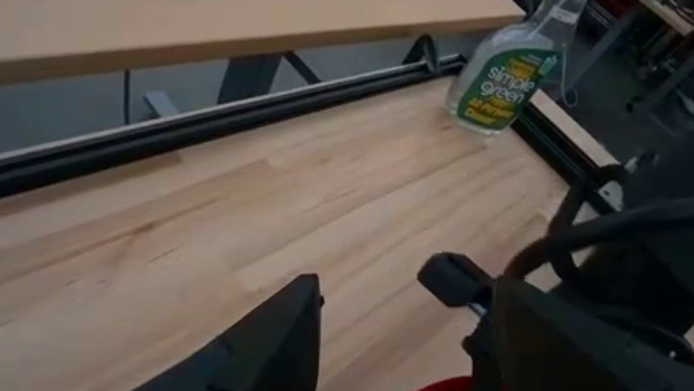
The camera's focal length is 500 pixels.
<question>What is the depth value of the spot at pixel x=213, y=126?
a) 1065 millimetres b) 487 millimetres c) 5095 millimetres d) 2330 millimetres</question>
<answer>b</answer>
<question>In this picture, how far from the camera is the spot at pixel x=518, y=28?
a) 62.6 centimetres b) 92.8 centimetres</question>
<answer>a</answer>
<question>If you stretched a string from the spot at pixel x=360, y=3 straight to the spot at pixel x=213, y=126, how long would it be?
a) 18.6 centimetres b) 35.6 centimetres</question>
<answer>b</answer>
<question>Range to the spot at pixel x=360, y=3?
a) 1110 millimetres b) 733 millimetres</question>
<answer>b</answer>
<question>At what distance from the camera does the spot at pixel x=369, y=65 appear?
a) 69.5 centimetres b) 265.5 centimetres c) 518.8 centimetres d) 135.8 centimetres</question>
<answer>a</answer>
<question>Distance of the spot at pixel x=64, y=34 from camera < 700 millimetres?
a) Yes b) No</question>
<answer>a</answer>
